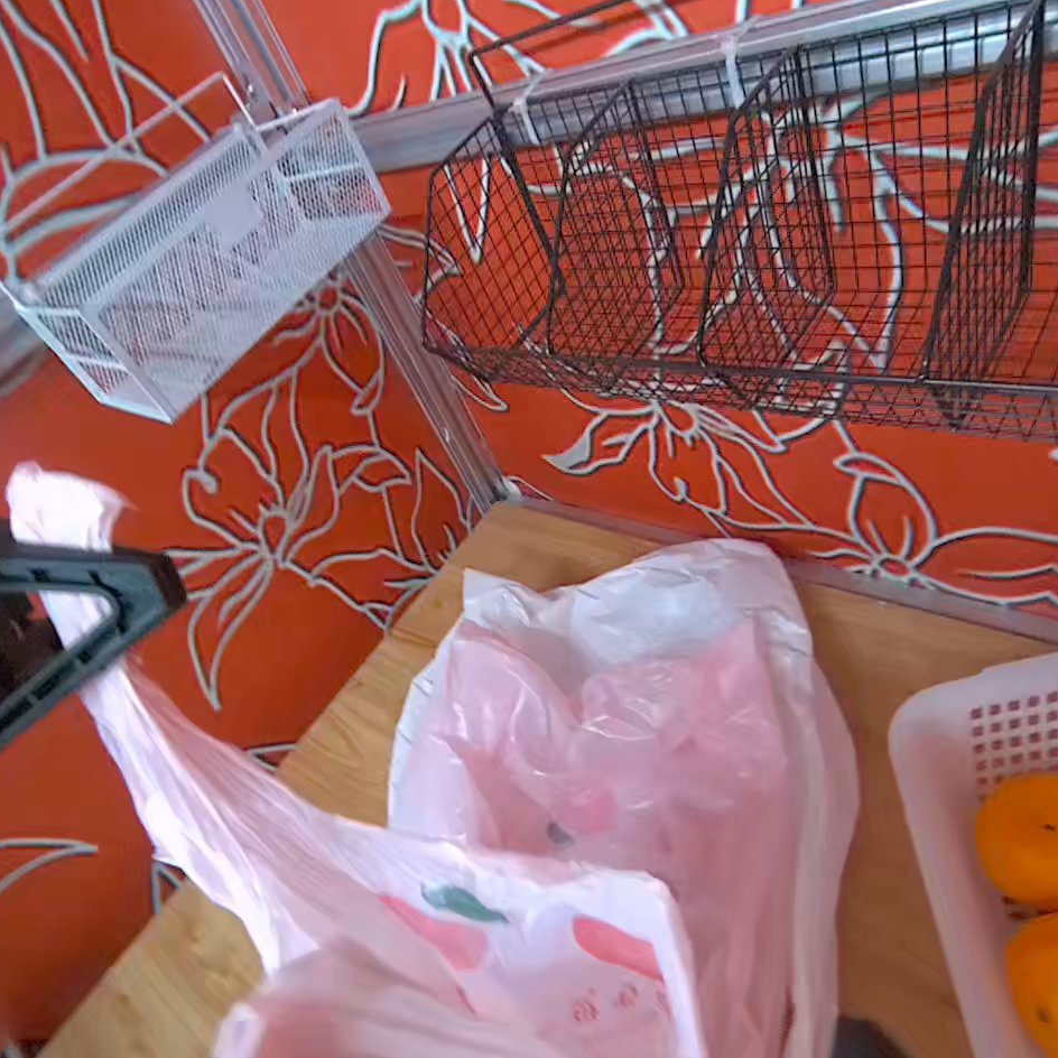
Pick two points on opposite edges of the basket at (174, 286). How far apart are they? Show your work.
True span ≈ 27.4 cm
Edge pixels: (54, 351), (333, 100)
Span in pixels = √((333 − 54)² + (351 − 100)²) = 375 px
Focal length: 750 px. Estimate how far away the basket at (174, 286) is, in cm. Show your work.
Depth = focal length × true span / span in pixels = 750 × 27.4 / 375 = 54.8 cm
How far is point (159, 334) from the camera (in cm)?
52.3
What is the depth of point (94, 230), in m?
0.61
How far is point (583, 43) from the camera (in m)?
0.48
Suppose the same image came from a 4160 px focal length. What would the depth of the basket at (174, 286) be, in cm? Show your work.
Depth = focal length × true span / span in pixels = 4160 × 27.4 / 375 = 304.0 cm
